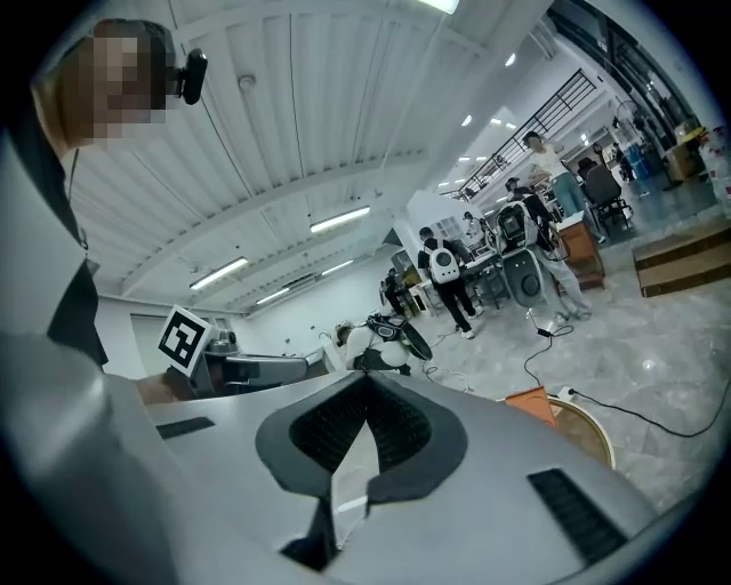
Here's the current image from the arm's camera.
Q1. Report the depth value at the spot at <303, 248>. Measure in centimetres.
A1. ~378.3 cm

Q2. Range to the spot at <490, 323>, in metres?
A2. ~1.968 m

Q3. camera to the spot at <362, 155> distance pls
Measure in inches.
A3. ~83.4 in

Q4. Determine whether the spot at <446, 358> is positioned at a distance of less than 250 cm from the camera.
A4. yes

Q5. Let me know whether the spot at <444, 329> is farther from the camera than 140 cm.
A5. yes

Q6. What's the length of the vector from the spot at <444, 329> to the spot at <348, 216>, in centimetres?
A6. ~259.7 cm

